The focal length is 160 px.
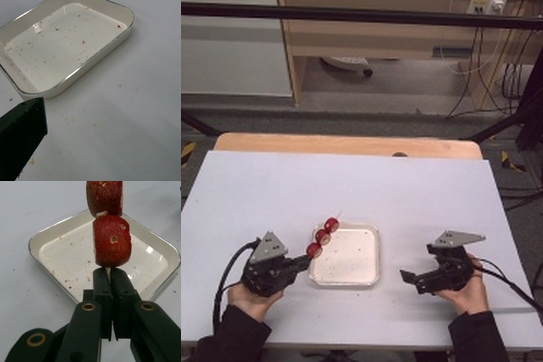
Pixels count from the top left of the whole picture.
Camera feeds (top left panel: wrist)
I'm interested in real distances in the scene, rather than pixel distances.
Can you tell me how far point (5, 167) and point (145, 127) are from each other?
97 mm

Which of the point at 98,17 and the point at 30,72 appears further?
the point at 98,17

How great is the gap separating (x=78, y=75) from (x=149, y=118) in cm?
7.8

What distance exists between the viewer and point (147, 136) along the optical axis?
12.2cm

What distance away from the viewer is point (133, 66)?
164 millimetres

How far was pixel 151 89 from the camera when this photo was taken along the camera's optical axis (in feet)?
0.469

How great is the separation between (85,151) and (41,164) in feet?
0.119

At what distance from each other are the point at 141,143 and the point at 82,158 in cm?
4.7

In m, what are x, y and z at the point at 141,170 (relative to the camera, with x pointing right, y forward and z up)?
(0.036, 0.111, -0.056)

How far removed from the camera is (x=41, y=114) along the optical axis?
0.088 m

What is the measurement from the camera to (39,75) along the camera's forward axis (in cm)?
18.9

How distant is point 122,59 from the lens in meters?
0.173

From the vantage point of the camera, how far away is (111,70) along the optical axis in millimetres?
168

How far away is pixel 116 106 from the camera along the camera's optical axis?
0.144 meters

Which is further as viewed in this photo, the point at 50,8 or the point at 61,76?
the point at 50,8

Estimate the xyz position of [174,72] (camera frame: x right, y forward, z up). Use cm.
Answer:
(7.9, 14.6, 1.8)

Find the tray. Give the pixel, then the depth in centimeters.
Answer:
[60, 48], 20.4 centimeters

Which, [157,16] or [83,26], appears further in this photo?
[83,26]
